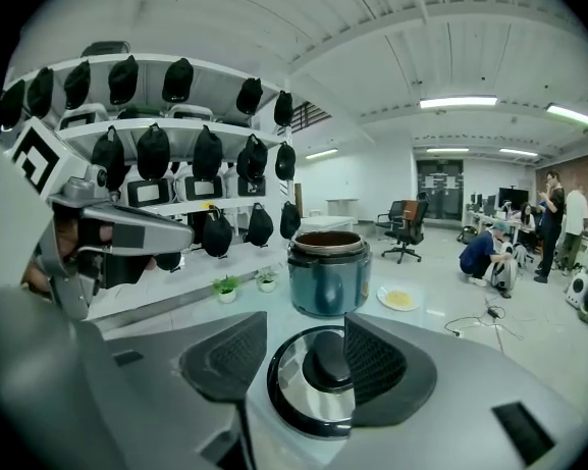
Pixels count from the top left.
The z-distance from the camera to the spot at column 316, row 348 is 0.7ft.
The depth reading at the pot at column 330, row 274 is 1.2ft.
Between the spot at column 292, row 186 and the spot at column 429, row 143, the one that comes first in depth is the spot at column 292, row 186.
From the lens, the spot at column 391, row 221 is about 10.1ft away.
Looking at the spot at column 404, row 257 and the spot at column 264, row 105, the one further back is the spot at column 404, row 257.
